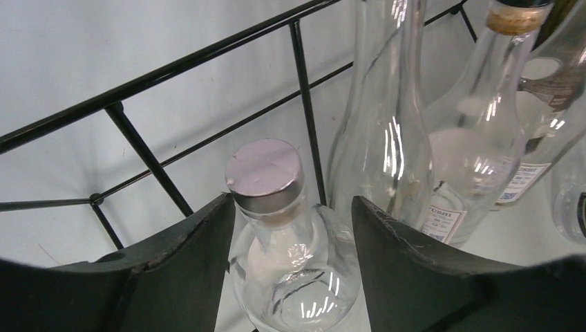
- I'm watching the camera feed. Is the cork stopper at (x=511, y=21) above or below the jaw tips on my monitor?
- The cork stopper at (x=511, y=21) appears above the jaw tips in the photo.
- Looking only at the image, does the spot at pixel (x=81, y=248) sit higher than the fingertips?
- No.
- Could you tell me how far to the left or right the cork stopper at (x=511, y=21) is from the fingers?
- About 124 millimetres to the right.
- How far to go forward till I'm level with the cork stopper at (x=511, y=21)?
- Estimated 86 millimetres.
